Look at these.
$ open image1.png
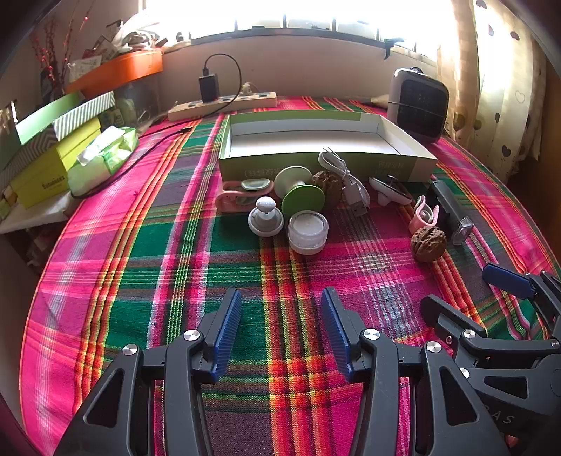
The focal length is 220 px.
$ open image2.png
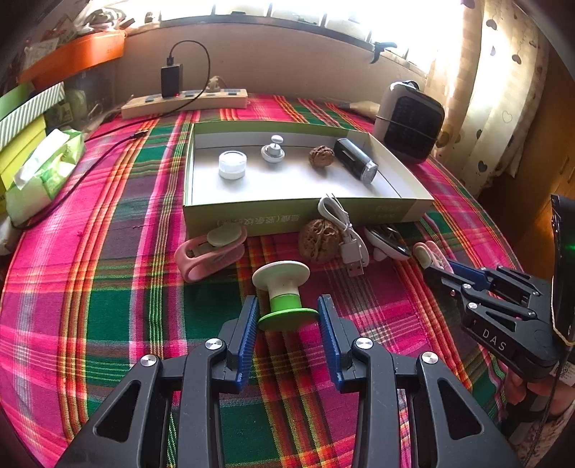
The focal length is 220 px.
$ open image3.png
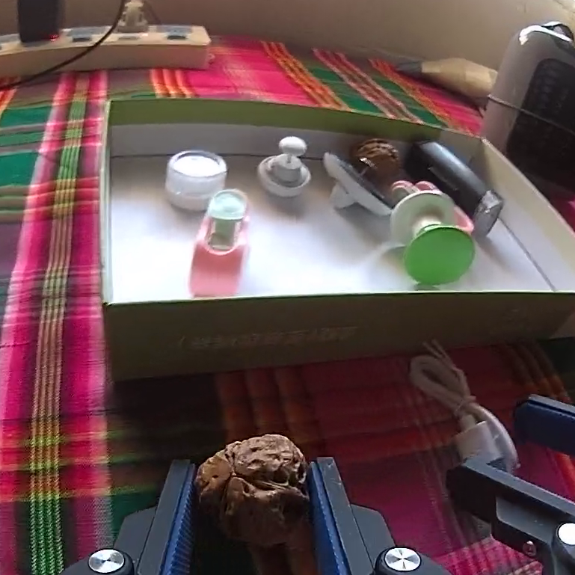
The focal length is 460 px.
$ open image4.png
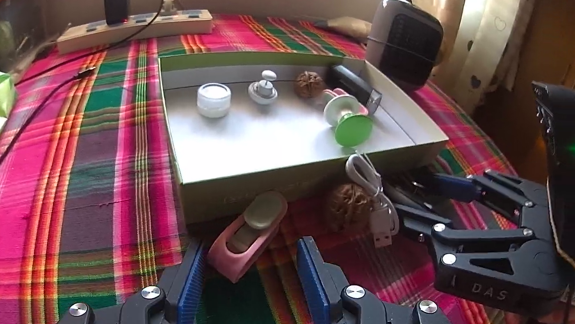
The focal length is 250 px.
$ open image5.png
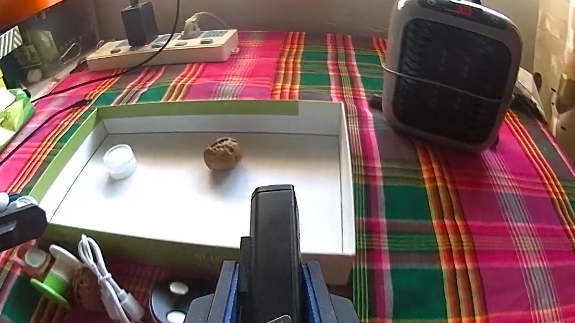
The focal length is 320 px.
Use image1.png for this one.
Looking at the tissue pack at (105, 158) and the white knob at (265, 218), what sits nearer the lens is the white knob.
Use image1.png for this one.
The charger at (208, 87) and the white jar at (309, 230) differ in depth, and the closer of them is the white jar.
